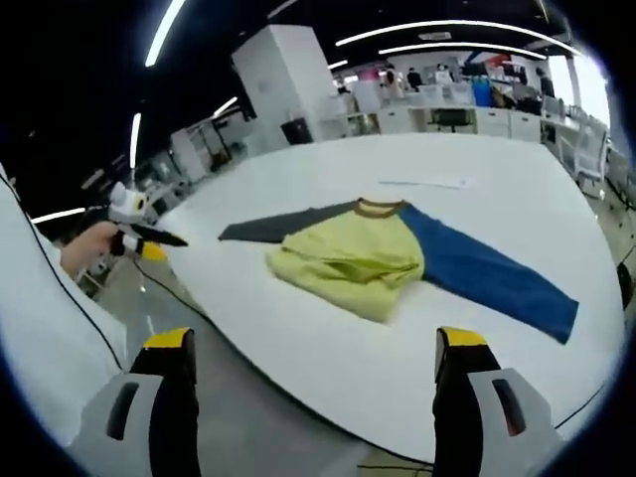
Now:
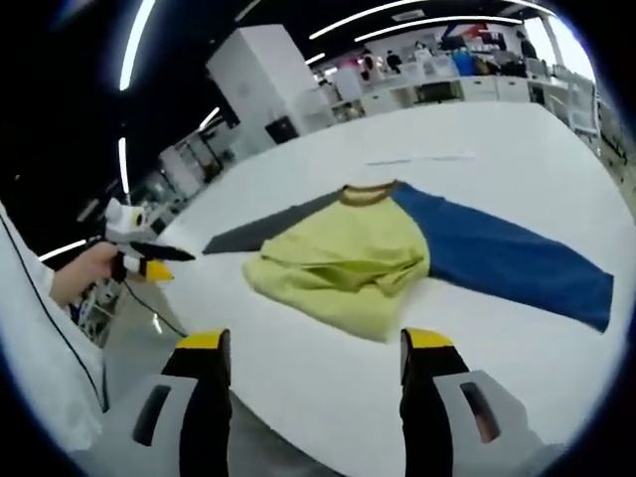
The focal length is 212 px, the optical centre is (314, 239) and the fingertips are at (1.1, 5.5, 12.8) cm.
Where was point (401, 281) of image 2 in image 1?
[401, 279]
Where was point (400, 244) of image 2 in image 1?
[403, 252]
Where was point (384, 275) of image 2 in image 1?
[388, 273]
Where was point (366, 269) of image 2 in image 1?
[374, 267]
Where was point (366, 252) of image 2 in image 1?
[375, 255]
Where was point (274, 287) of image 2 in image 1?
[295, 275]
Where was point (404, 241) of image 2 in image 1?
[406, 250]
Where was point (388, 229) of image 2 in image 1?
[394, 239]
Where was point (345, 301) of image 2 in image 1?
[356, 290]
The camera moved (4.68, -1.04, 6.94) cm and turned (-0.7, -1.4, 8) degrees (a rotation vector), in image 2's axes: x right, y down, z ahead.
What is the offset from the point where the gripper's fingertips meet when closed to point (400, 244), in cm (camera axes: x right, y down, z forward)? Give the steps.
Match in image 1: (403, 252)
Lens distortion: too large to triangulate
Depth by eye ~ 27.6 cm
Right of the camera ~ 12.0 cm
Down from the camera ~ 0.7 cm
From the fingertips = (right, down, depth) - fingertips = (12.0, 0.7, 27.6) - (1.1, 5.5, 12.8) = (10.9, -4.8, 14.8) cm
Would the fingertips close on that exact spot? no
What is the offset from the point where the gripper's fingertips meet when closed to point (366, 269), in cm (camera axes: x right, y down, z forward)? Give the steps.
Match in image 1: (374, 267)
Lens distortion: too large to triangulate
Depth by eye ~ 24.9 cm
Right of the camera ~ 6.3 cm
Down from the camera ~ 3.6 cm
From the fingertips = (right, down, depth) - fingertips = (6.3, 3.6, 24.9) - (1.1, 5.5, 12.8) = (5.2, -1.9, 12.1) cm
Would the fingertips close on that exact spot? no
